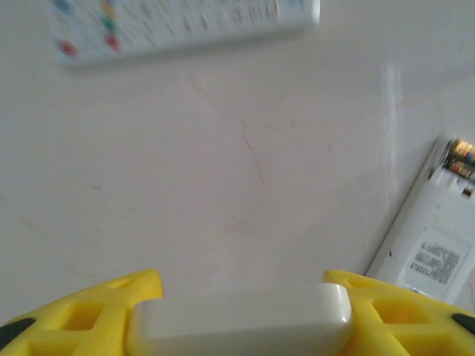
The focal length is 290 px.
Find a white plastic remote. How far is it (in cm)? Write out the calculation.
Pixel: (93, 31)
Edges: (52, 32), (271, 32)
Size in the image = 271 - 52 = 219 px
True size ≈ 14.9 cm
Depth = focal length * true size / size in the image = 290 * 14.9 / 219 = 19.7 cm
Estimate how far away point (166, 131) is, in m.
0.21
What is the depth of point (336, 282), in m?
0.08
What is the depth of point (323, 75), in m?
0.20
